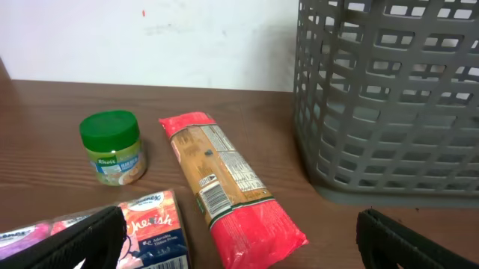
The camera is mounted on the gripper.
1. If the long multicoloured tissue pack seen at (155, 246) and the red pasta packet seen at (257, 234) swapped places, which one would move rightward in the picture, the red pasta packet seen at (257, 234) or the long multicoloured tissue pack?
The long multicoloured tissue pack
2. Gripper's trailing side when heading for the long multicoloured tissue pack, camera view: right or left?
Right
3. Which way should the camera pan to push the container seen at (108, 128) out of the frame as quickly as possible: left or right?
Right
